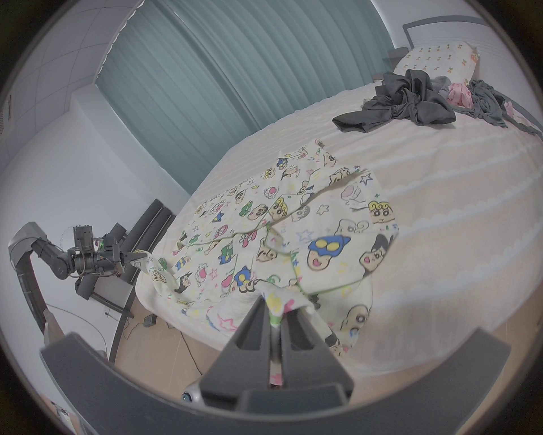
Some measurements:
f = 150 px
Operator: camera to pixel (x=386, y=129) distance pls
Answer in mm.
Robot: Approximately 283 mm.
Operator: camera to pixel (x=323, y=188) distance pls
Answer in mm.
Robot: Approximately 249 mm.
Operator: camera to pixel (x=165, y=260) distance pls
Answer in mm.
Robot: Approximately 399 mm.
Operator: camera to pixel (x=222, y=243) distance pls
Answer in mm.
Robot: Approximately 306 mm.
